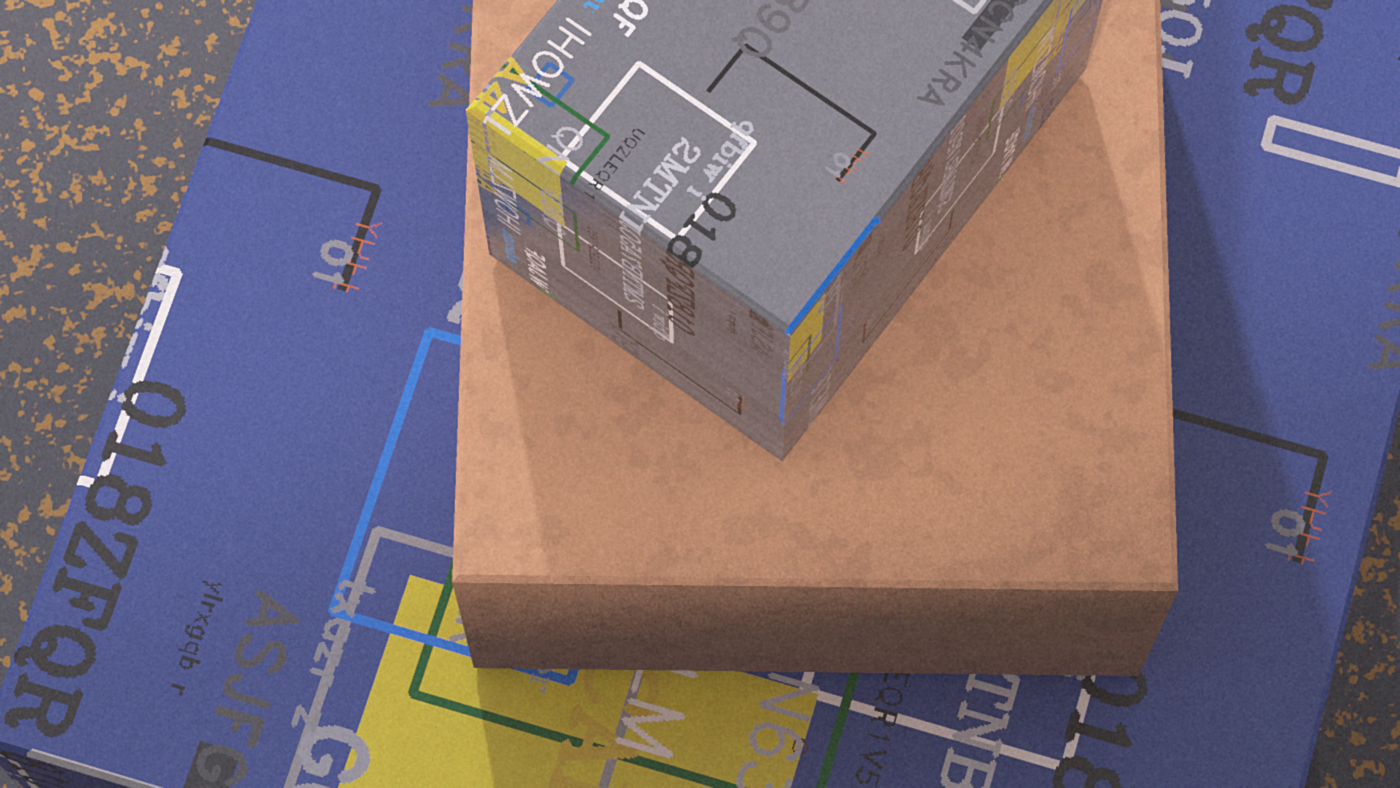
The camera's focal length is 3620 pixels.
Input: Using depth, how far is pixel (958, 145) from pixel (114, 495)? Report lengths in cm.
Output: Approx. 13.6 centimeters.
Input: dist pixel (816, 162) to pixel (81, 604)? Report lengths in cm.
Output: Approx. 13.4 centimeters.
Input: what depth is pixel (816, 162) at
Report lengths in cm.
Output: Approx. 40.2 centimeters.
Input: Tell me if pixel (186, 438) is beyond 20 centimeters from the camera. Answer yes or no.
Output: Yes.
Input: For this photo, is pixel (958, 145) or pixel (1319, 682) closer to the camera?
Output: Pixel (958, 145).
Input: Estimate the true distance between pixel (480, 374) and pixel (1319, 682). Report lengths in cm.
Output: Approx. 12.0 centimeters.
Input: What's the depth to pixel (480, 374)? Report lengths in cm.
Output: Approx. 44.4 centimeters.
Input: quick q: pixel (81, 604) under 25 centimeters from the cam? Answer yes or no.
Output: No.
